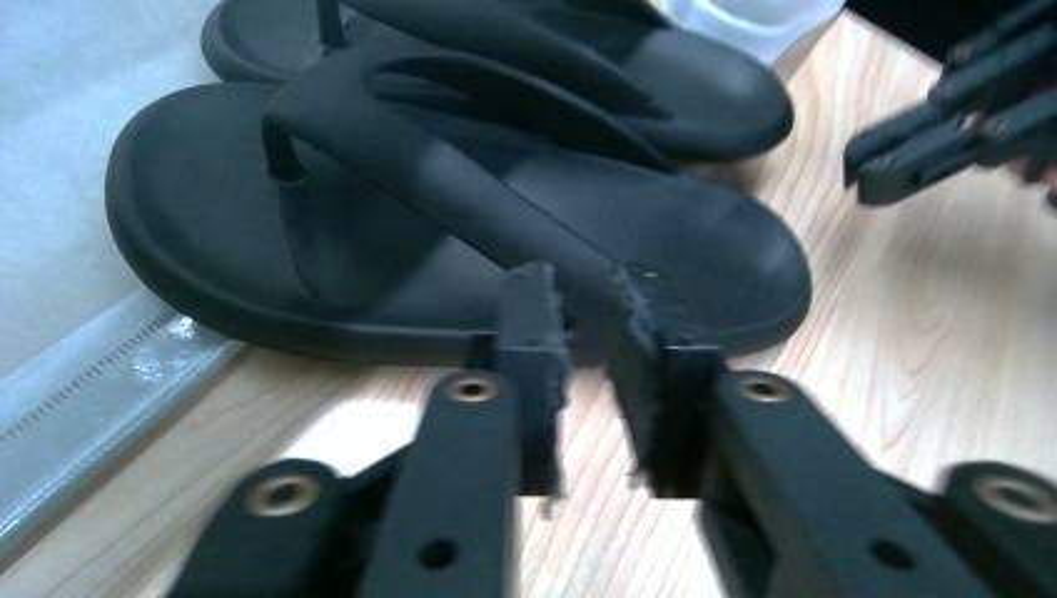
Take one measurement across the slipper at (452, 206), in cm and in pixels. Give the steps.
True span ≈ 26.0 cm
Edge pixels: (108, 206), (761, 206)
Apparent span = 761 - 108 = 653 px
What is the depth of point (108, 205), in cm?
17.7
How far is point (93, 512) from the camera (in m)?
0.17
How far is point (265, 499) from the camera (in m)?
0.06
